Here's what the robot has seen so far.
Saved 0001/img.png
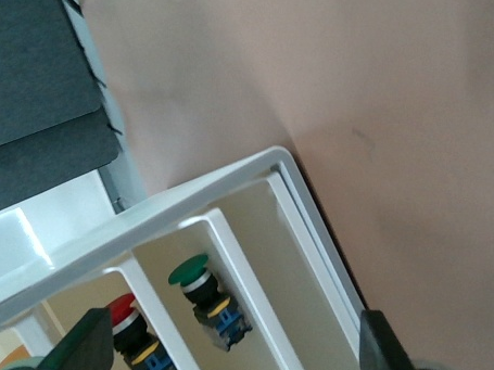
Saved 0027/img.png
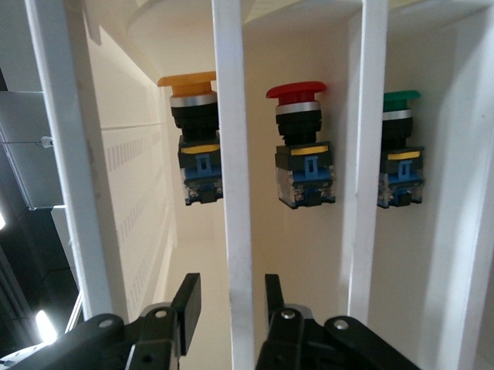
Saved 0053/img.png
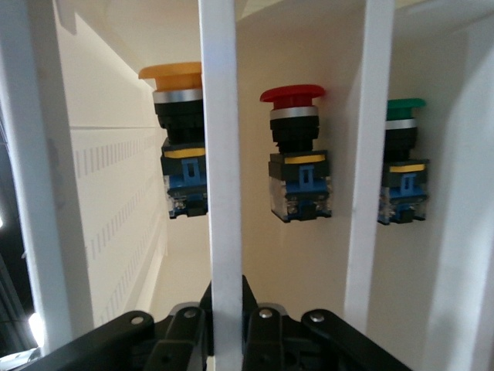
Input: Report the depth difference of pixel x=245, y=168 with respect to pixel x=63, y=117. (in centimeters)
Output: 16.2 cm.
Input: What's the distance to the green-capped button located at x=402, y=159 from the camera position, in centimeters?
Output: 18.8 cm.
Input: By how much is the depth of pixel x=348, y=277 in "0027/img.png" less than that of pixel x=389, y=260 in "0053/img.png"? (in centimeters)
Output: 6.0 cm.
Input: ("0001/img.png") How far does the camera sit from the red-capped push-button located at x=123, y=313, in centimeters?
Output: 32.2 cm.
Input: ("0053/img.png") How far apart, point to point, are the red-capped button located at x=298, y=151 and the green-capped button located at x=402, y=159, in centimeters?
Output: 7.0 cm.
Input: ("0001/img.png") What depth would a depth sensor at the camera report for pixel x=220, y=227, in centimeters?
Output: 30.6 cm.
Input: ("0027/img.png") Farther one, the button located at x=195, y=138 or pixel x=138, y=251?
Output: Pixel x=138, y=251.
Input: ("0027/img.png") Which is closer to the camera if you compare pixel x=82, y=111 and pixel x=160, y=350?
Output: Pixel x=160, y=350.
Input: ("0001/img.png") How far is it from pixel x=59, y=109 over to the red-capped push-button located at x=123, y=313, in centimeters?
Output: 69.6 cm.
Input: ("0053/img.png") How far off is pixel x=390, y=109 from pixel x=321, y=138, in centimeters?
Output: 5.0 cm.
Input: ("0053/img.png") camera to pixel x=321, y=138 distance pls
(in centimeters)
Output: 17.5 cm.
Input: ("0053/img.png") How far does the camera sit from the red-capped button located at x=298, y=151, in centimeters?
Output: 17.3 cm.
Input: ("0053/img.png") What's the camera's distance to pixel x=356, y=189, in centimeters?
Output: 13.4 cm.
